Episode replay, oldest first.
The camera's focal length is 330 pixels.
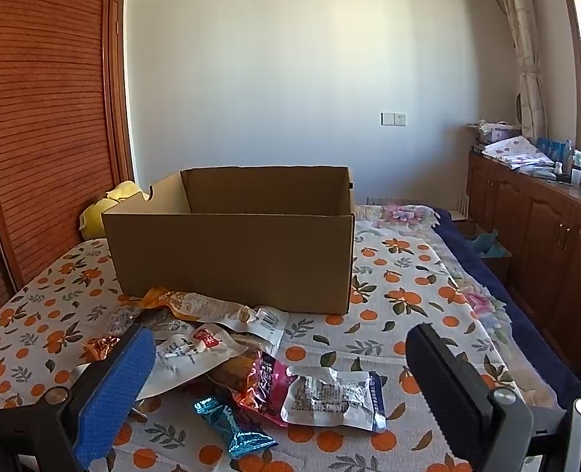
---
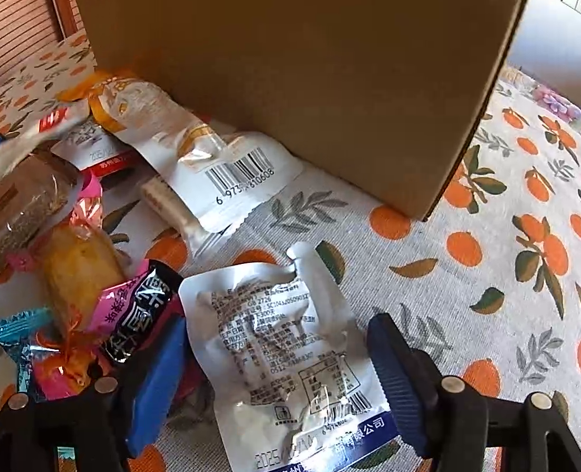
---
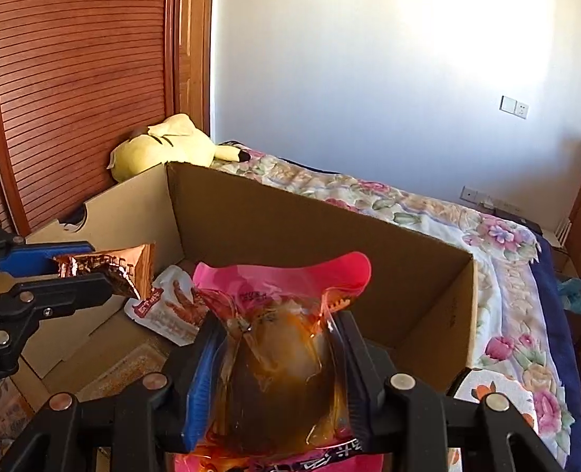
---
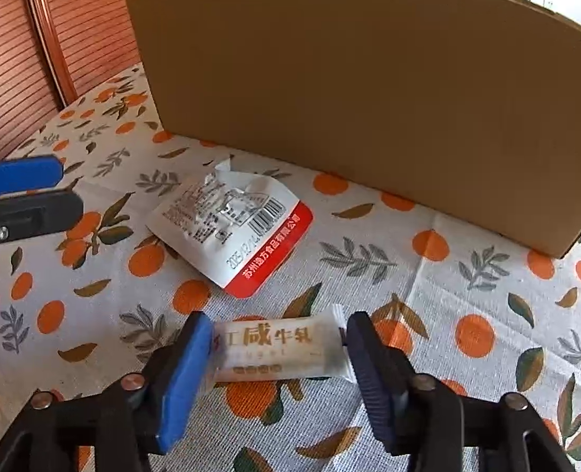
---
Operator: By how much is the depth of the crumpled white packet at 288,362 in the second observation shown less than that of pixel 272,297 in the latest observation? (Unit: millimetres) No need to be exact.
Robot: 30 millimeters.
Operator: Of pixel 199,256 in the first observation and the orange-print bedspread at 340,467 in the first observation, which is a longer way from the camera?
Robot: Pixel 199,256 in the first observation.
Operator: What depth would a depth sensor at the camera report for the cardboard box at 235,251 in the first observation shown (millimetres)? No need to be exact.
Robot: 336 millimeters.
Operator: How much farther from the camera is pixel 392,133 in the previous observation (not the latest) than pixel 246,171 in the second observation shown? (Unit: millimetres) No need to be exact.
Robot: 1569 millimeters.
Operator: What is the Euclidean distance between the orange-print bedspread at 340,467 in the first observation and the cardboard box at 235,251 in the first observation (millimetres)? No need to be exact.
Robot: 230 millimeters.
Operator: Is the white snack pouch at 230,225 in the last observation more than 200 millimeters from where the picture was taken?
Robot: No.
